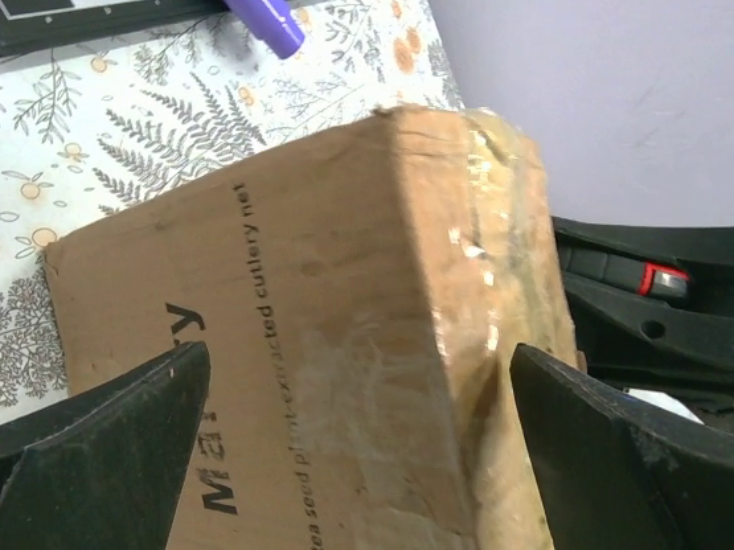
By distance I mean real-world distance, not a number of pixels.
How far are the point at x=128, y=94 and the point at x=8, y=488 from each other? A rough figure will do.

Around 29 centimetres.

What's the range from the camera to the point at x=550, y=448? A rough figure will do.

Around 12 centimetres.

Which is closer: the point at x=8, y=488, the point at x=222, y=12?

The point at x=8, y=488.

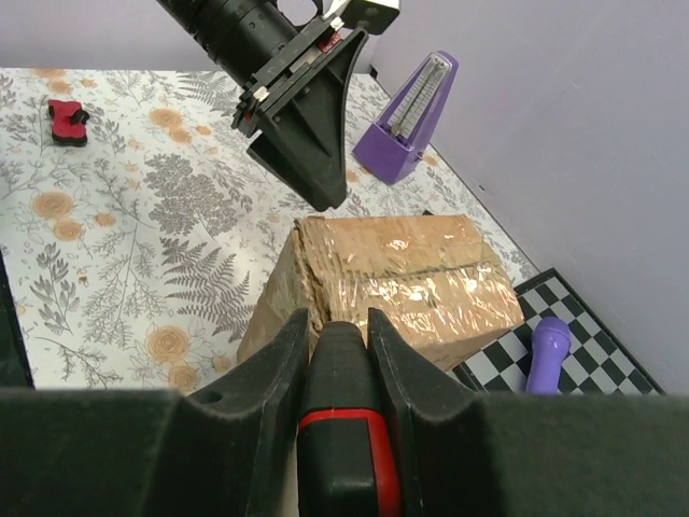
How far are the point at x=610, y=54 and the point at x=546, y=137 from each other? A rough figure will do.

Around 14 centimetres.

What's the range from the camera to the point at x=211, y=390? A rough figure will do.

Around 8 centimetres.

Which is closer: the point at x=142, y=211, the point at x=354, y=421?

The point at x=354, y=421.

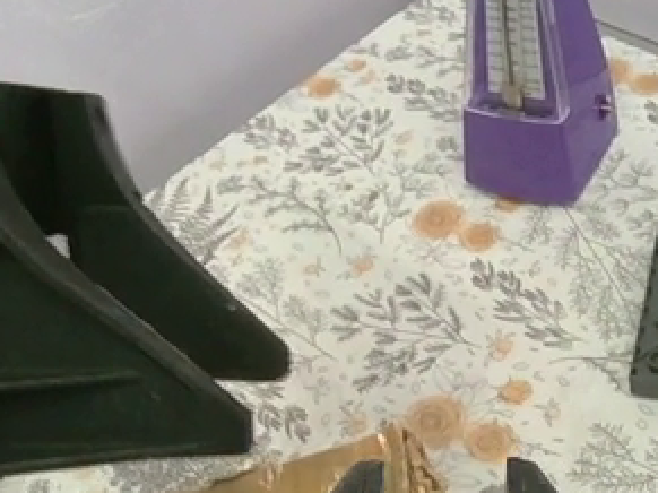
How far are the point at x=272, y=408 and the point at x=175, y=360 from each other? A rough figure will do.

Around 37 centimetres.

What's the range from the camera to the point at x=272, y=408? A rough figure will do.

Around 61 centimetres.

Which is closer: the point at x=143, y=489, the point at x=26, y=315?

The point at x=26, y=315.

